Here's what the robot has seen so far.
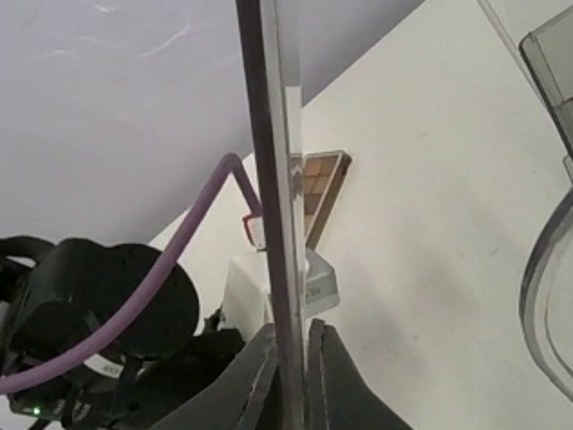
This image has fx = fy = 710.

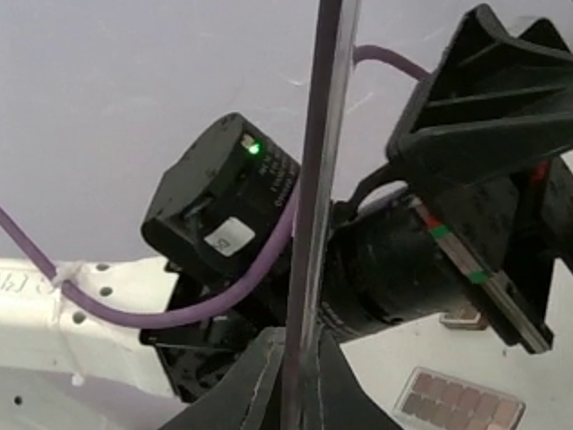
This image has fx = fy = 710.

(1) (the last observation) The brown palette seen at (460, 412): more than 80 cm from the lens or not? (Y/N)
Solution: N
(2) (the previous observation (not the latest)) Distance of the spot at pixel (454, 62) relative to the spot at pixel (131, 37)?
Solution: ~30.9 cm
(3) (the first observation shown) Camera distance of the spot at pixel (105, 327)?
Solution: ~29.9 cm
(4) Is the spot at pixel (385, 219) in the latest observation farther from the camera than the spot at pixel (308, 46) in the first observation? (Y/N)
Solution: N
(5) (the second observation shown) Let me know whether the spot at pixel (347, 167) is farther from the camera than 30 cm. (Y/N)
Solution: Y
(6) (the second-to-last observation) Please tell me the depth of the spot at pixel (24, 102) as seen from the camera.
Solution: ~71.5 cm
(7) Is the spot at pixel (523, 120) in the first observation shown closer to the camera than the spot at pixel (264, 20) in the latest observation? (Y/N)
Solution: Y
